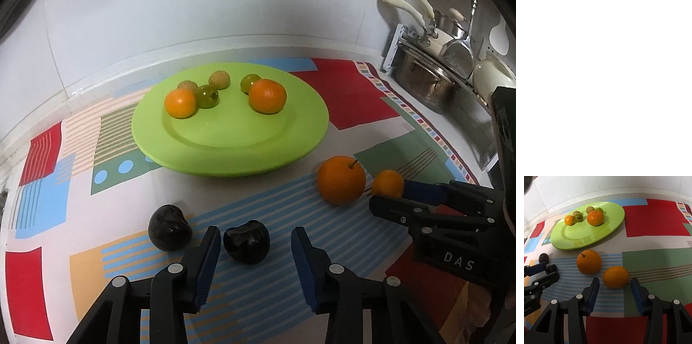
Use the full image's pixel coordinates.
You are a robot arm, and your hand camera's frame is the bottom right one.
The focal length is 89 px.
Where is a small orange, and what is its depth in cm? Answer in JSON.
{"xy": [615, 277], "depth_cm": 10.8}
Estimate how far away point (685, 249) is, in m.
0.145
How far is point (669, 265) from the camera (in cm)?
13.2
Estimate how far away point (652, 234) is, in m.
0.177
